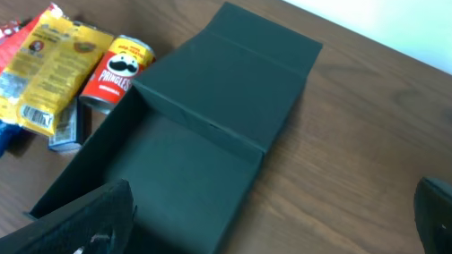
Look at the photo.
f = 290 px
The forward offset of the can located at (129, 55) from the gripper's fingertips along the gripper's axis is 323 mm.
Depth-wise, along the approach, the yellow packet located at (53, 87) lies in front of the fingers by 285 mm.
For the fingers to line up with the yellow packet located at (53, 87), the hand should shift 294 mm left.
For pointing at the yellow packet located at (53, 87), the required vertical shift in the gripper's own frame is down.
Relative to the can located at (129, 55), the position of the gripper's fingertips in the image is lower.
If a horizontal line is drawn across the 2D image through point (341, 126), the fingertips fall below it.
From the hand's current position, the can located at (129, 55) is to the left.
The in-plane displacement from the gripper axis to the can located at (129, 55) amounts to 199 mm left and 50 mm down.
